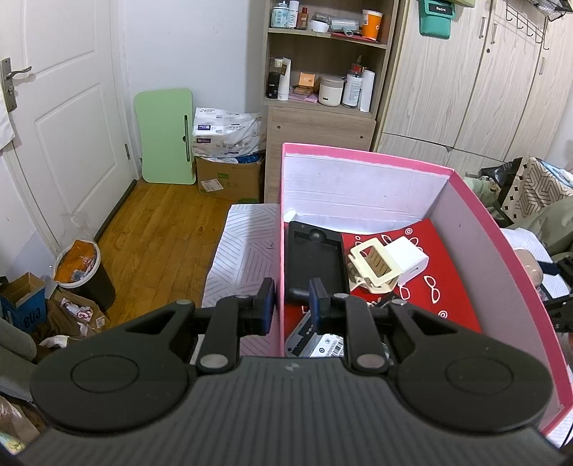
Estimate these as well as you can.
Q1. Which of the pink box @ (x=497, y=251) and the spot at (x=207, y=43) is at the greater distance from the camera? Reply in plain English.
A1. The spot at (x=207, y=43) is further away.

Q2. Along the viewing direction, how far away is the spot at (x=104, y=200) (centimetres)? A rough figure will do. Reply in plain English.
A2. Roughly 121 cm from the viewpoint.

Q3. What's the spatial distance between the pink box @ (x=497, y=251) and the teal pouch @ (x=436, y=18) (centimetres)? A rough figure will do. Reply in plain English.
A3. My estimate is 95 cm.

Q4. Say the depth of the teal pouch @ (x=436, y=18). Report lengths in centimetres. A rough figure will do. Reply in plain English.
A4. Roughly 65 cm.

Q5. Could you estimate how far the spot at (x=197, y=73) is from the camera (centimetres)? A rough figure will do. Reply in plain English.
A5. Roughly 120 cm.

Q6. Could you tell me how far apart the spot at (x=134, y=156) and the spot at (x=386, y=168) really are (centimetres)? A rough figure will do. Reply in plain English.
A6. Around 164 cm, point to point.

